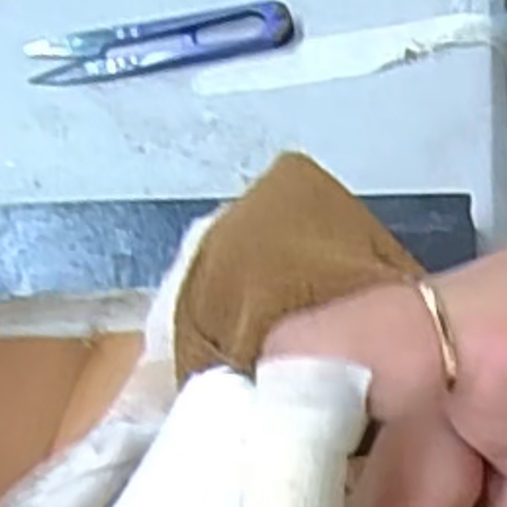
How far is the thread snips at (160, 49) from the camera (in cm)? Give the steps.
Endpoints: (34, 71), (297, 26)
Real size ≈ 10.3 cm
Size in pixels = √((297 - 34)² + (71 - 26)²) = 267 px
Focal length ≈ 1100 px
Distance = focal length · real size / size in pixels = 1100 · 10.3 / 267 = 42.4 cm
